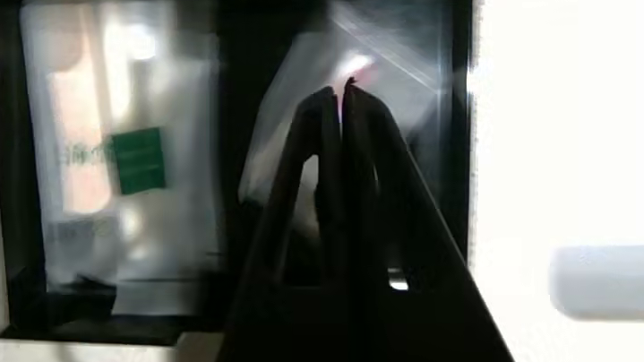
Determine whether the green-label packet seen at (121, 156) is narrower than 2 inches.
yes
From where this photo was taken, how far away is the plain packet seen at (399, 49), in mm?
248 millimetres
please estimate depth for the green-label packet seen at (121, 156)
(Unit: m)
0.264 metres
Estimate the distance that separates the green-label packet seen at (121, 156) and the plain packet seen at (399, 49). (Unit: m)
0.133 metres
